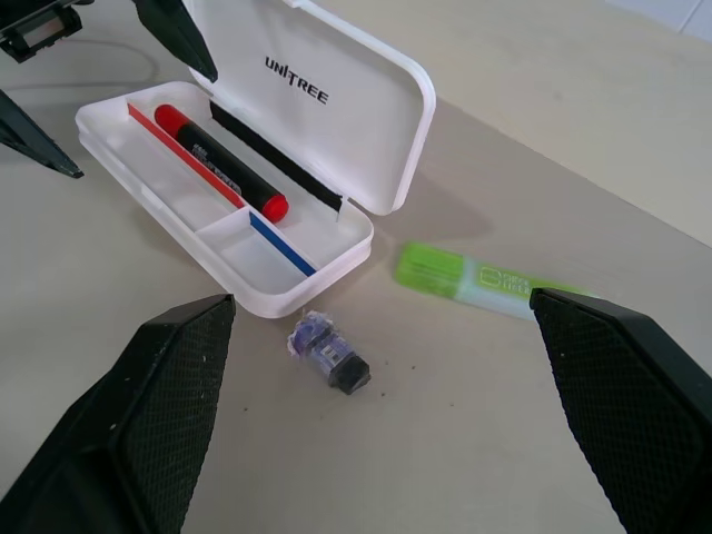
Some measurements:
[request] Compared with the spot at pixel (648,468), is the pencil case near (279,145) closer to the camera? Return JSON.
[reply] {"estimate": false}
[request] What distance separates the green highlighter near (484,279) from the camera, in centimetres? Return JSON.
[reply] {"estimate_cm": 22.3}
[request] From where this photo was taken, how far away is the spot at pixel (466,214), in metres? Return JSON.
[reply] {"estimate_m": 0.269}
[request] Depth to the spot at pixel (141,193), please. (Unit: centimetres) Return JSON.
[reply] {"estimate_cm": 23.2}
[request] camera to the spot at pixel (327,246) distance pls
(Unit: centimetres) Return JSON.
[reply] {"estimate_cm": 23.8}
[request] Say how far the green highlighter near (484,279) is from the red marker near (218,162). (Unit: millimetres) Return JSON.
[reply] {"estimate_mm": 157}
